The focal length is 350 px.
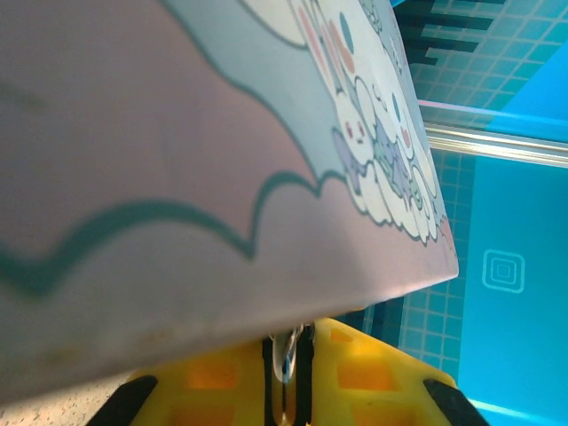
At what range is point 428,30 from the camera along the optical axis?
512 millimetres

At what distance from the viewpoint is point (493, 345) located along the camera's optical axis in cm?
62.8

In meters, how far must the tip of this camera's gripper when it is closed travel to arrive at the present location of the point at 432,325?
0.645

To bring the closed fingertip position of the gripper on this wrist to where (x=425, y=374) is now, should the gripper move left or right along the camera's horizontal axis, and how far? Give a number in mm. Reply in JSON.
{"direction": "right", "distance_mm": 25}

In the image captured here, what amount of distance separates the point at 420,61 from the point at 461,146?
0.780ft

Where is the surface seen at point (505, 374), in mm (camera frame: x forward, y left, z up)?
(613, -397, -291)

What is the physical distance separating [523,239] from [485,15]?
1.419 ft

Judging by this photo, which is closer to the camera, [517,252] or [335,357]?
[335,357]

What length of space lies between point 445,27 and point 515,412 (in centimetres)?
64.8

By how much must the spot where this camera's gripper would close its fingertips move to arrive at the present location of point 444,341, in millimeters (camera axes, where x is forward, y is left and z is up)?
(544, -296, -205)

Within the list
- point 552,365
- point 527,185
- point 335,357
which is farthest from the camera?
point 527,185

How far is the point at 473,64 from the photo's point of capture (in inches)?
21.81

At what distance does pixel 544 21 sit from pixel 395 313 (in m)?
0.510

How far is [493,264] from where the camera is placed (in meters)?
0.669

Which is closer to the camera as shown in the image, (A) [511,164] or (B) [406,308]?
(B) [406,308]

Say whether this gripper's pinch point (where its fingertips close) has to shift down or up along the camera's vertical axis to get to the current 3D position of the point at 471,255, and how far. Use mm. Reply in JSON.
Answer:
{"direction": "down", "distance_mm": 50}

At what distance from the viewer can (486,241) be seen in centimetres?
68.2

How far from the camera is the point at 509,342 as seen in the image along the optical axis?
627 mm

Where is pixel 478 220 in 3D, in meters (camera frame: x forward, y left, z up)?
(0.695, -0.395, -0.016)

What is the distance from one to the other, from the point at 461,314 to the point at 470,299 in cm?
3.4

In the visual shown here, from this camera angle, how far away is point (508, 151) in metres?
0.712

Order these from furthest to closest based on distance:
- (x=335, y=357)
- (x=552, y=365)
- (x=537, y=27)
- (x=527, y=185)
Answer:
(x=527, y=185) → (x=552, y=365) → (x=537, y=27) → (x=335, y=357)

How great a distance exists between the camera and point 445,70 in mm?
581

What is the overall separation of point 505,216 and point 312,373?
0.766 meters

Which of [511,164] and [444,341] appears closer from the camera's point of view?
[444,341]

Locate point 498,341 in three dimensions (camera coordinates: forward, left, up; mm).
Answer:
(629, -395, -237)

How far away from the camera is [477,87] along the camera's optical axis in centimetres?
60.0
